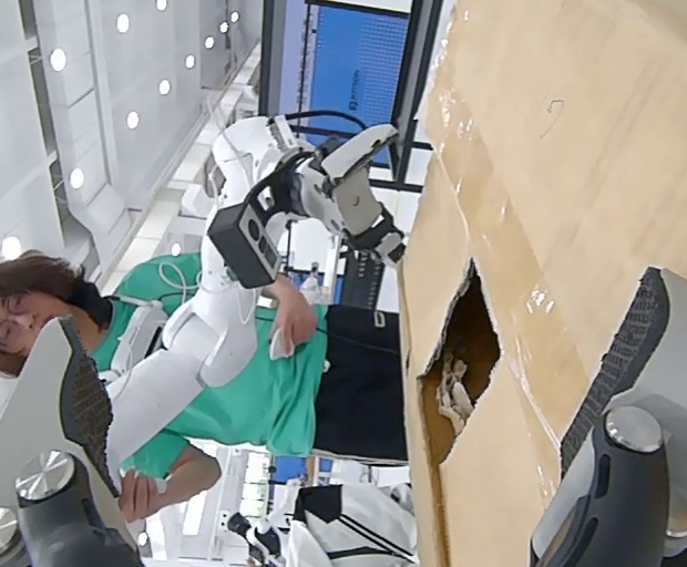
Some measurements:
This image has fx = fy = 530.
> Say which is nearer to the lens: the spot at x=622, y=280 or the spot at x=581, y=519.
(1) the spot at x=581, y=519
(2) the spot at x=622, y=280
(1)
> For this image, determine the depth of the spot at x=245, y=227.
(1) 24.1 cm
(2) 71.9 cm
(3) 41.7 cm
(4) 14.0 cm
(3)
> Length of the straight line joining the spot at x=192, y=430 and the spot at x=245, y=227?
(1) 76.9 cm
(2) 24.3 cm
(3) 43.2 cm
(1)
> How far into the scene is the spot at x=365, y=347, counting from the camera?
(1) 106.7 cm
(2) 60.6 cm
(1)
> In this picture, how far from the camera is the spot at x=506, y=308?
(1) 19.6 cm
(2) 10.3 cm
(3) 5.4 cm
(1)
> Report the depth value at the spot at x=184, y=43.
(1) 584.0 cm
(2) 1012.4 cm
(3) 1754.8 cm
(1)
